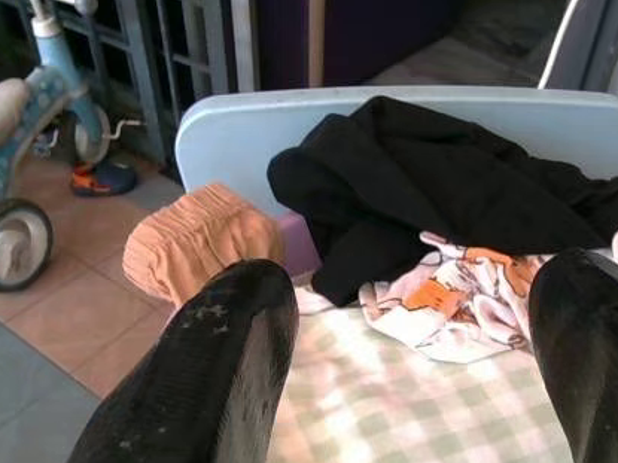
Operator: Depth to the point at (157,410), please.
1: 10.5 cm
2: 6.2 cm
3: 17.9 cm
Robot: 2
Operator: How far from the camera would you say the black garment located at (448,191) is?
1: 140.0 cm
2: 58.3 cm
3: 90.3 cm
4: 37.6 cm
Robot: 4
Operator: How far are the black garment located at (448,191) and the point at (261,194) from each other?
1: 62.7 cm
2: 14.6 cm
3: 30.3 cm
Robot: 2
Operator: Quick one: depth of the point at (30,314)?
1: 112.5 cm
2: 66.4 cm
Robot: 1
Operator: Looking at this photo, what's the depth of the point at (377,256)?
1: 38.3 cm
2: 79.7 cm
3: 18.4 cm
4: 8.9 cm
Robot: 1
